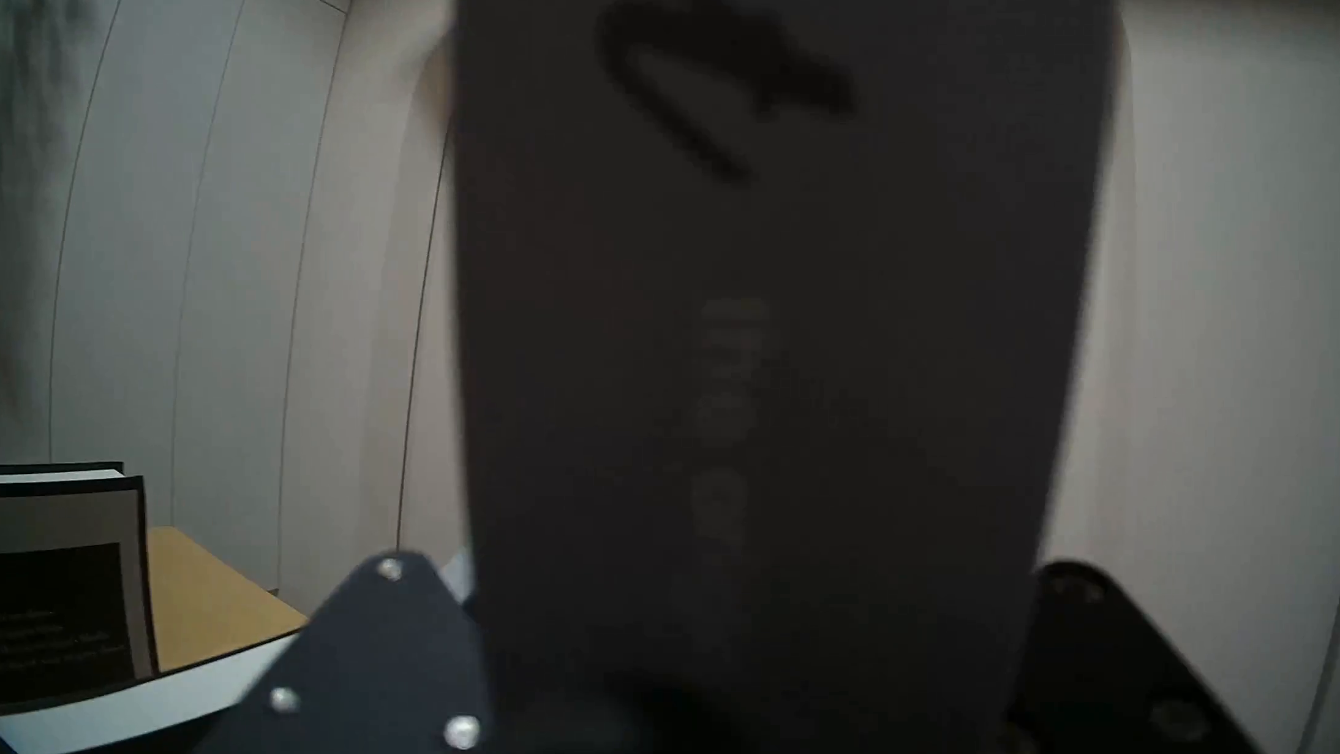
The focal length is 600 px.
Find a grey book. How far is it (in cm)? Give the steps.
Pixel: (789, 201)
Edges: (456, 288), (1082, 302)
Apparent span = √((1082 - 456)² + (302 - 288)²) = 626 px
True span ≈ 5.7 cm
Depth = focal length · true span / apparent span = 600 · 5.7 / 626 = 5.5 cm
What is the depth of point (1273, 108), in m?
1.044
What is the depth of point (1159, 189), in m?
1.120
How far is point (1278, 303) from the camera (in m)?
1.013
